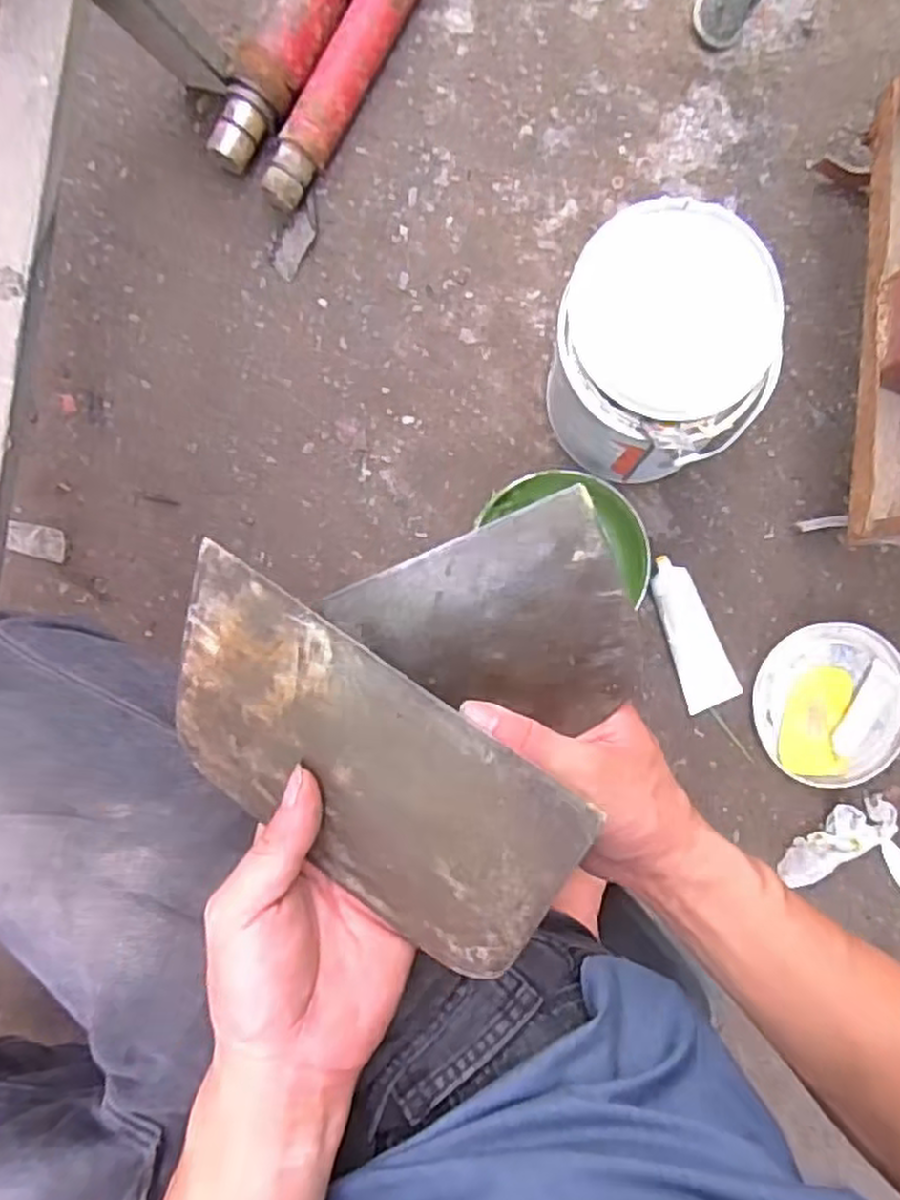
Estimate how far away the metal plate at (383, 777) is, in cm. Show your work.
Edge pixels: (183, 630), (558, 895)
Physical size ≈ 18.5 cm
Size in pixels = √((558 - 183)² + (895 - 630)²) = 459 px
Focal length ≈ 750 px
Distance from the camera = focal length × physical size / size in pixels = 750 × 18.5 / 459 = 30.2 cm
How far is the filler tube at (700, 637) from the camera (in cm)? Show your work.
Edge pixels: (656, 558), (723, 704)
Physical size ≈ 15.1 cm
Size in pixels = √((723 - 656)² + (704 - 558)²) = 161 px
Distance from the camera = focal length × physical size / size in pixels = 750 × 15.1 / 161 = 70.3 cm
